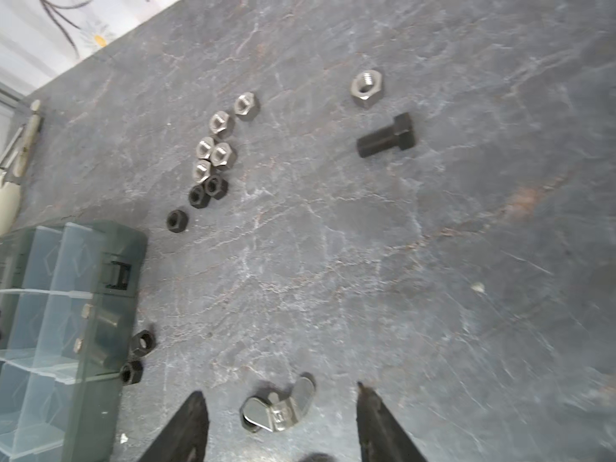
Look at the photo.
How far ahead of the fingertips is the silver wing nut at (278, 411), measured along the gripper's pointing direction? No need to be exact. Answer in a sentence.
The silver wing nut at (278, 411) lies ahead of the gripper tips, along the gripper axis, by 0.07 m.

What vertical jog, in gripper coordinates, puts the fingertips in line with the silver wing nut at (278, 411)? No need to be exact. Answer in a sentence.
The up/down move of the end effector in its own frame that lines it up with the silver wing nut at (278, 411) is 0.11 m down.

